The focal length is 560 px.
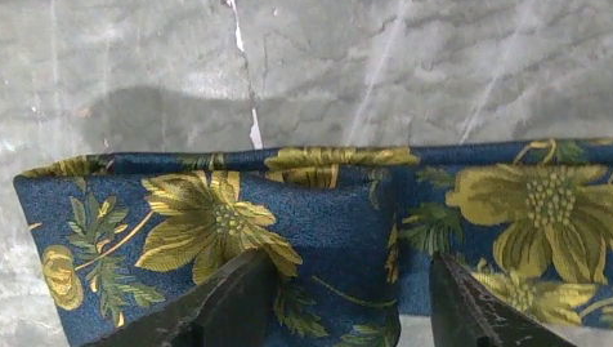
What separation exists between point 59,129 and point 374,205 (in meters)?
0.102

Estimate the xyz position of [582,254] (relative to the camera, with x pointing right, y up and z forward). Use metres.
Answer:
(0.071, -0.021, 0.135)

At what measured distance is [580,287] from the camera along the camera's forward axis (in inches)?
5.49

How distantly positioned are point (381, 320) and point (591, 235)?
2.33 inches

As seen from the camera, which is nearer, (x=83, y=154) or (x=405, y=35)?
(x=405, y=35)

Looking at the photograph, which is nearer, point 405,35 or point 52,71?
point 405,35

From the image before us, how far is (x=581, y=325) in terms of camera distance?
154mm

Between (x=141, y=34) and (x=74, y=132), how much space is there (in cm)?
4.2

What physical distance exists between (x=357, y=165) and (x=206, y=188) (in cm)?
4.1

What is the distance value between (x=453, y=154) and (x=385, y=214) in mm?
26

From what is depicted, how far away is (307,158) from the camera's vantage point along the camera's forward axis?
15.8 cm

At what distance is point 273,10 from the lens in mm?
144

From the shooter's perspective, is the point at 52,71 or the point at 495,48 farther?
the point at 52,71

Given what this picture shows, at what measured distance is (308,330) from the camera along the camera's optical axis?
15.2 centimetres

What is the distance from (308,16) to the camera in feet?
0.467

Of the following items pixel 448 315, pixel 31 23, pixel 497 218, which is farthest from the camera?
pixel 31 23

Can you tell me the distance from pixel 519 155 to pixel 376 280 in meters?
0.050

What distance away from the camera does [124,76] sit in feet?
0.538

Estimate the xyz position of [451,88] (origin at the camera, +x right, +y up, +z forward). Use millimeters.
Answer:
(38, 22, 142)

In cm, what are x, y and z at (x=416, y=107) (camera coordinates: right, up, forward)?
(3.0, 1.7, 14.7)

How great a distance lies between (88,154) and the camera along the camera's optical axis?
0.181 meters

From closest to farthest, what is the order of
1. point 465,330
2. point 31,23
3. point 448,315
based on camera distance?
point 465,330
point 448,315
point 31,23

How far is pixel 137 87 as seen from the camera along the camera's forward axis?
0.540 feet
